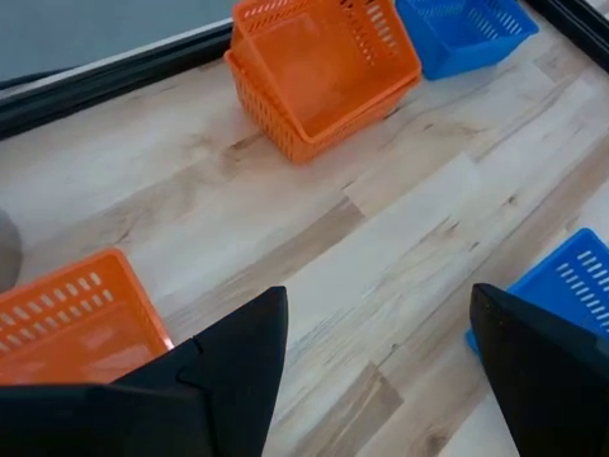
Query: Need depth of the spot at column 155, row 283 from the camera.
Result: It's about 0.320 m away.
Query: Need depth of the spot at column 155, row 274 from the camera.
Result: It's about 0.323 m away.
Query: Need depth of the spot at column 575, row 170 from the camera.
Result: It's about 0.456 m away.
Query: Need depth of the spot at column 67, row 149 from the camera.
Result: It's about 0.355 m away.
